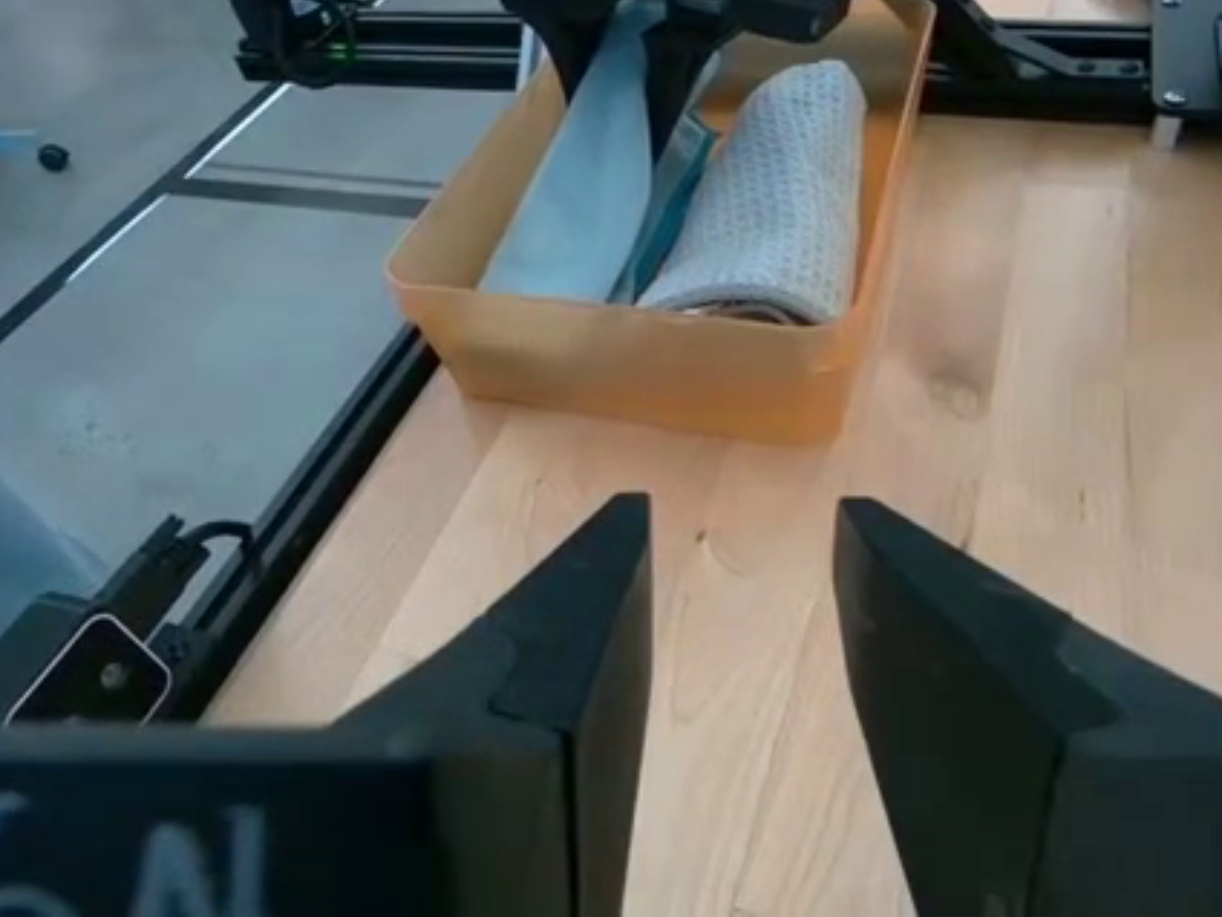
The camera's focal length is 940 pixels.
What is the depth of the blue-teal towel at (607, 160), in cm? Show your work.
Actual span ≈ 4.2 cm
Edges: (558, 136), (649, 181)
Apparent span = √((649 − 558)² + (181 − 136)²) = 102 px
Distance from the camera = focal length × actual span ÷ apparent span = 940 × 4.2 ÷ 102 = 38.7 cm
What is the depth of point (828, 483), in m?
0.344
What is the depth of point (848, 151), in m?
0.413
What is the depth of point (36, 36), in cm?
294.0
